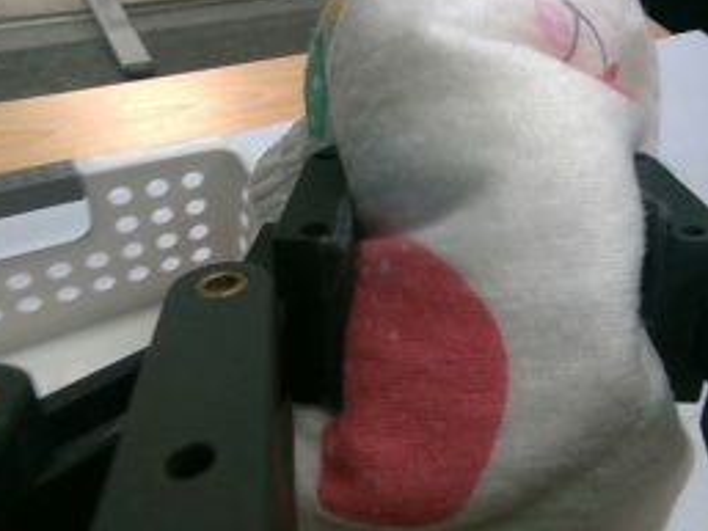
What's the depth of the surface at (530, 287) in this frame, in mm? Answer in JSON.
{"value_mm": 76}
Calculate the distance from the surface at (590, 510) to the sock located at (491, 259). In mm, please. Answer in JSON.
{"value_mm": 37}
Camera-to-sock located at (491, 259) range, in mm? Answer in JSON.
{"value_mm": 78}
